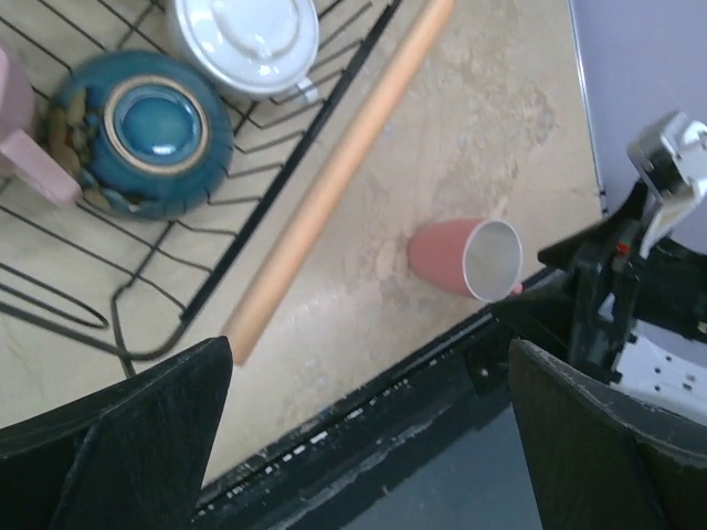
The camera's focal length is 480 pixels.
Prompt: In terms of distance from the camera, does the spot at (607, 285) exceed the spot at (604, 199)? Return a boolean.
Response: False

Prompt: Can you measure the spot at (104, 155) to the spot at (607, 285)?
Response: ~32.1 cm.

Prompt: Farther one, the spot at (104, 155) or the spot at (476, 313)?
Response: The spot at (476, 313).

